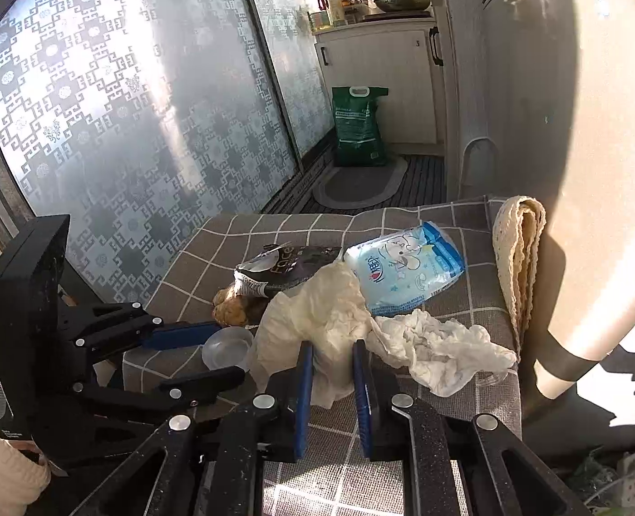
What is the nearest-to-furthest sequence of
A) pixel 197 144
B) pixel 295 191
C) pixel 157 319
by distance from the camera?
pixel 157 319, pixel 197 144, pixel 295 191

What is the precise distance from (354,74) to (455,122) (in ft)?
3.223

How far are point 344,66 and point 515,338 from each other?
1.405 m

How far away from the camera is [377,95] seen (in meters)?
1.169

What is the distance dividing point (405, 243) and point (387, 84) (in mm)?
1277

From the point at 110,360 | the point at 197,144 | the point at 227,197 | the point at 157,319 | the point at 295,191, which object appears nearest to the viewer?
the point at 157,319

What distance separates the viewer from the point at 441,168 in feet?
3.857

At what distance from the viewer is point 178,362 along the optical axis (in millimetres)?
181

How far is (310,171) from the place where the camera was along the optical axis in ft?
4.068

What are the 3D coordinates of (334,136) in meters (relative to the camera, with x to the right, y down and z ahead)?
(0.089, -0.689, 1.479)

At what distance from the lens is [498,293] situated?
15.2cm

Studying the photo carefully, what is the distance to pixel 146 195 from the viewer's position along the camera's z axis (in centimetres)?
55.1

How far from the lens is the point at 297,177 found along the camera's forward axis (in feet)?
3.764

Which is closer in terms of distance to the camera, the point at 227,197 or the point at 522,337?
the point at 522,337

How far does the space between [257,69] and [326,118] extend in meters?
0.671

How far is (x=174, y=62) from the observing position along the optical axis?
0.522 m

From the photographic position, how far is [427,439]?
56 millimetres

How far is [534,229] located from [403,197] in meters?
0.984

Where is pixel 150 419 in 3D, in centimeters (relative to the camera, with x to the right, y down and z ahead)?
(-8.9, 8.2, 10.8)

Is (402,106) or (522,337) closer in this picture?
(522,337)

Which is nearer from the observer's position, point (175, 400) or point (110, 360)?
point (175, 400)

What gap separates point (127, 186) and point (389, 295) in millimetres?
603

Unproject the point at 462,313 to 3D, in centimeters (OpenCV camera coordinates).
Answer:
(9.1, 3.4, 15.6)
